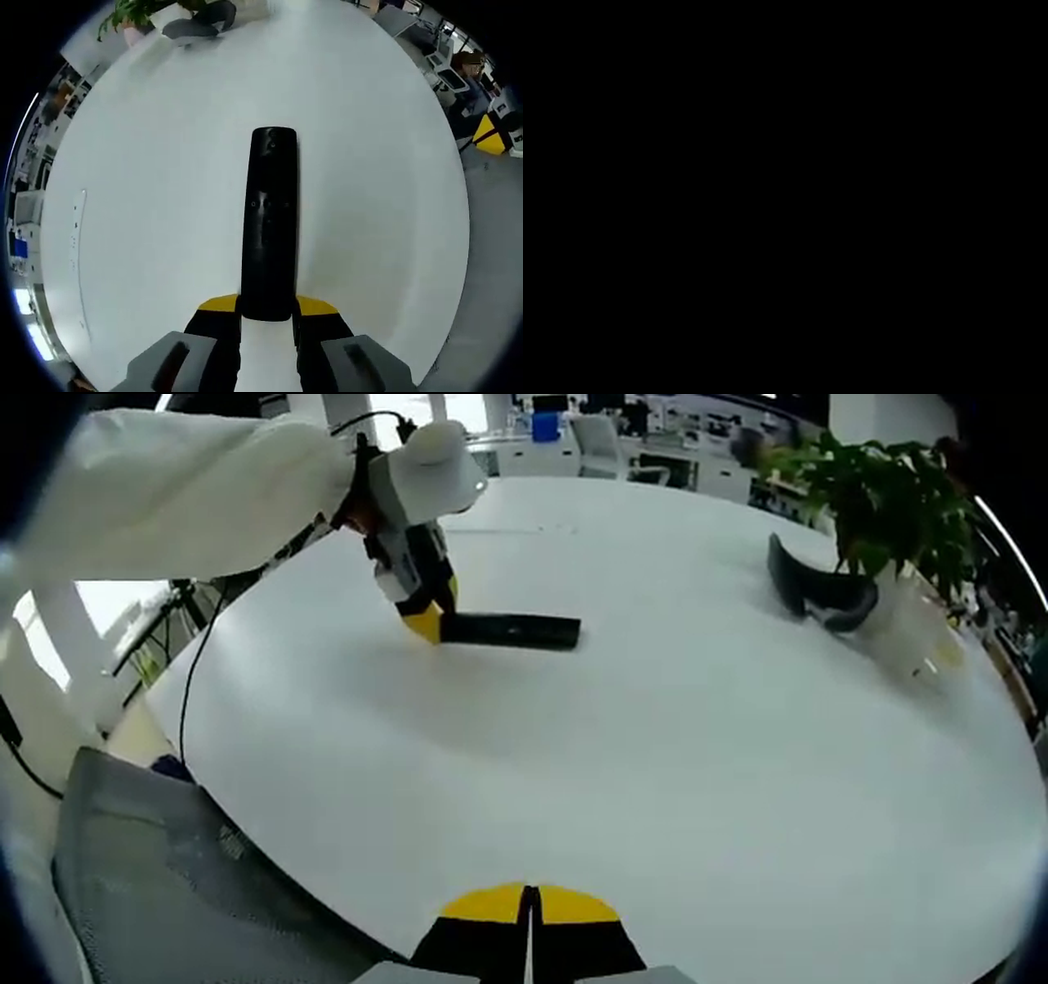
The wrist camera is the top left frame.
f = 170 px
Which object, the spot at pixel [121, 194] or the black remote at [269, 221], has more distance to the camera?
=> The spot at pixel [121, 194].
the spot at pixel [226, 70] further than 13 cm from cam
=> Yep.
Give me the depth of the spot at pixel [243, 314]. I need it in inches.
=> 4.1 in.
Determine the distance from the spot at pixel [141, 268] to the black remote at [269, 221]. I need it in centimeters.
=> 13.9 cm.
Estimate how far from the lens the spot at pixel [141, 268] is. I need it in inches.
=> 5.1 in.
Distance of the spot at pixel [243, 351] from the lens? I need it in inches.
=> 4.5 in.
